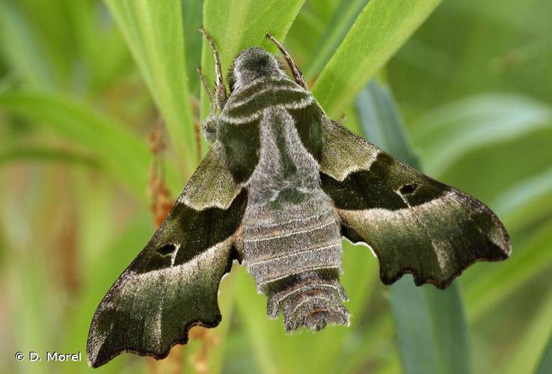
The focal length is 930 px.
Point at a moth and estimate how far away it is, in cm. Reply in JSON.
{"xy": [284, 218], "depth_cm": 8.8}
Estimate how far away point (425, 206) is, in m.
0.09
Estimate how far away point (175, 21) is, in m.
0.09
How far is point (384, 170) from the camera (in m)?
0.09
